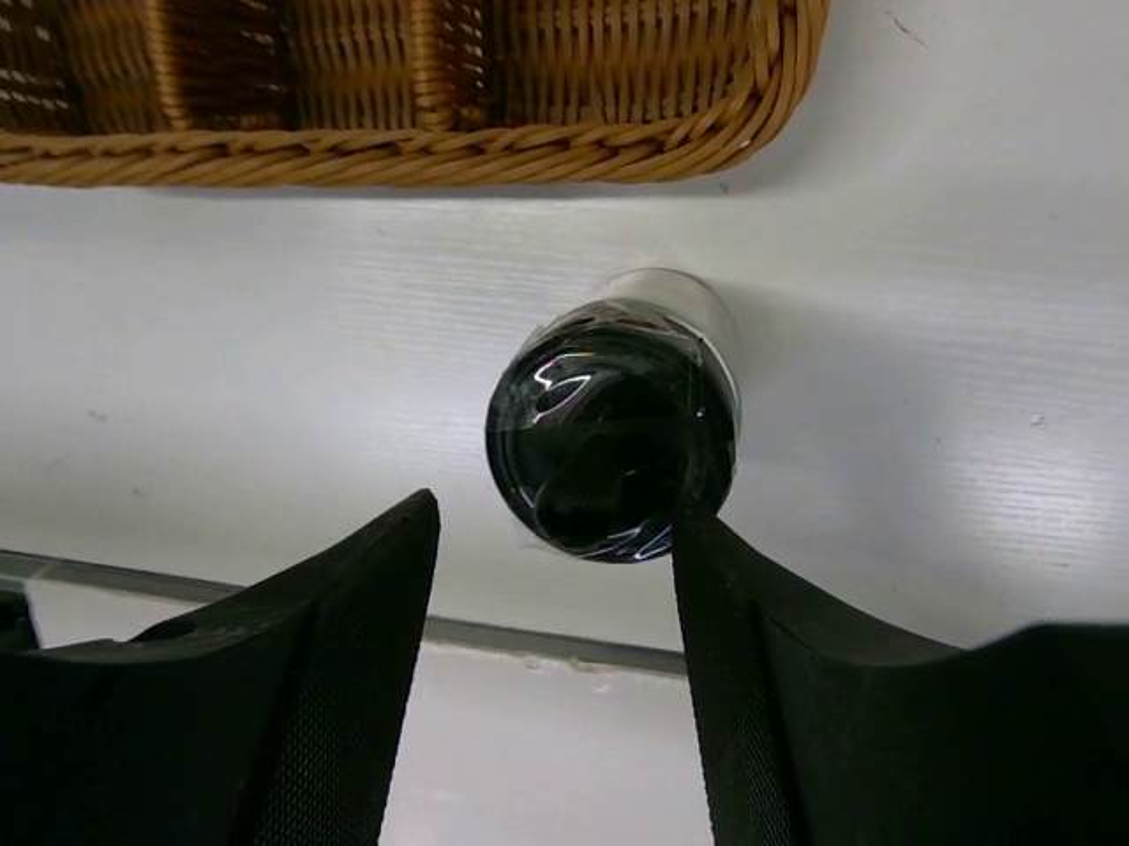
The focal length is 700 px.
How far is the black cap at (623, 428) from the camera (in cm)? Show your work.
True size ≈ 6.2 cm
Opposite edges: (516, 516), (712, 355)
Size in the image = √((712 − 516)² + (516 − 355)²) = 254 px
Depth = focal length × true size / size in the image = 700 × 6.2 / 254 = 17.1 cm
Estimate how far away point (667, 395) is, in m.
0.157
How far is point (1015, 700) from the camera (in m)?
0.037
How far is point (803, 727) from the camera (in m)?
0.061
